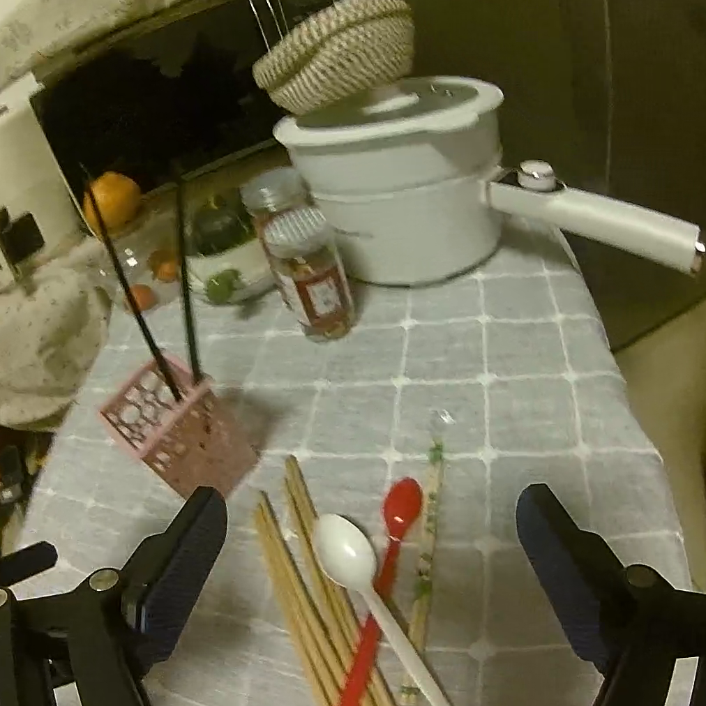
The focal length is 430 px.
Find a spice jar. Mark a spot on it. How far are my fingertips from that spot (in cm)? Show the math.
Where the fingertips would meet: pixel (377, 494), depth ≈ 12.9 cm
Spice jar: pixel (306, 264), depth ≈ 34.9 cm
Ahead = object depth - fingertip depth = 34.9 - 12.9 = 22.0 cm
Right of the fingertips ≈ -5.7 cm
Down from the fingertips ≈ -13.0 cm
Distance = sqrt(ahead^2 + right^2 + down^2) = sqrt(22.0^2 + (-5.7)^2 + (-13.0)^2) = 26.2 cm
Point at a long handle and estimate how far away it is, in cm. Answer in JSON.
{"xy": [379, 611], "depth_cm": 22.8}
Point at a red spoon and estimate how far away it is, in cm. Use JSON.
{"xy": [403, 504], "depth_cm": 28.4}
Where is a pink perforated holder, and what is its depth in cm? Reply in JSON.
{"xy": [190, 441], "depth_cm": 27.1}
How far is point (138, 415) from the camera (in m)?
0.297
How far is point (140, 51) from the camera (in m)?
0.374
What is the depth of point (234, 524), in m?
0.301
